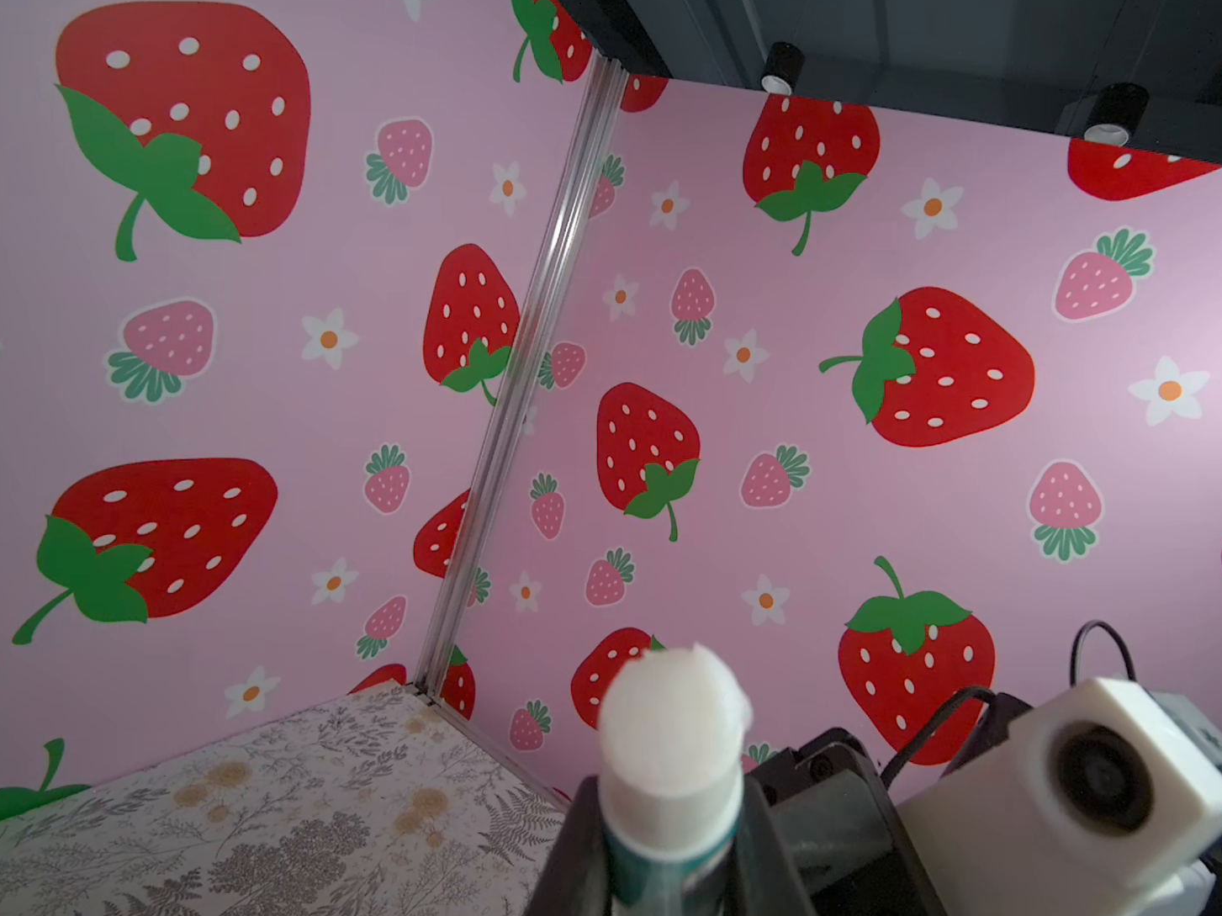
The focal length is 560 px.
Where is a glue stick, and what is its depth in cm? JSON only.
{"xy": [672, 722], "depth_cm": 6.4}
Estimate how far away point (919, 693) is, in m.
0.650
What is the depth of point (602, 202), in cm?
82.3
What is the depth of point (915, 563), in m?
0.651
